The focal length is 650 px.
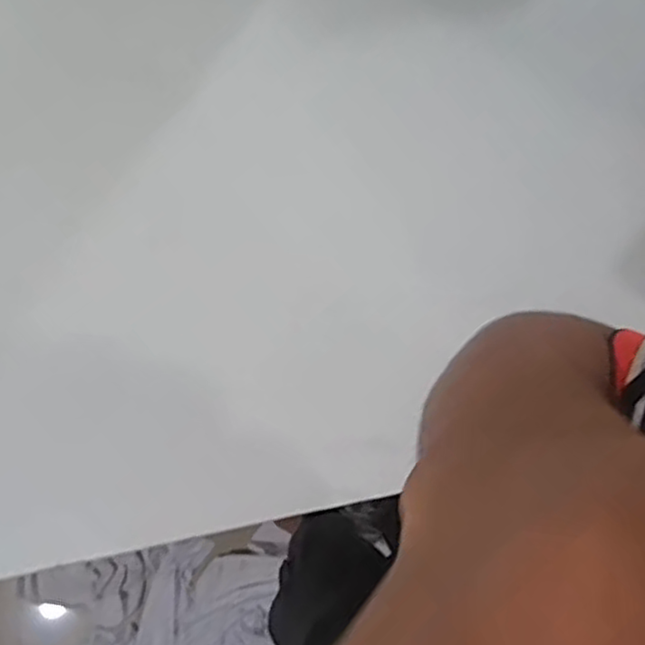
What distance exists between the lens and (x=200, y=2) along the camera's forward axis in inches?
33.70

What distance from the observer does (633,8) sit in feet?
2.38

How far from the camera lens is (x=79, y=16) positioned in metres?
0.84

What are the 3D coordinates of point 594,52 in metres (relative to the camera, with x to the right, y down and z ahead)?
(0.334, -0.332, 0.759)

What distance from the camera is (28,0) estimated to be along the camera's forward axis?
812 millimetres

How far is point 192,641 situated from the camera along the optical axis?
54.10 inches

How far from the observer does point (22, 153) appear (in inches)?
34.43

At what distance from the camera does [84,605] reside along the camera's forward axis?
1.38 metres

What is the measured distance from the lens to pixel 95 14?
2.767ft

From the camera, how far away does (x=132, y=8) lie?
84.9cm
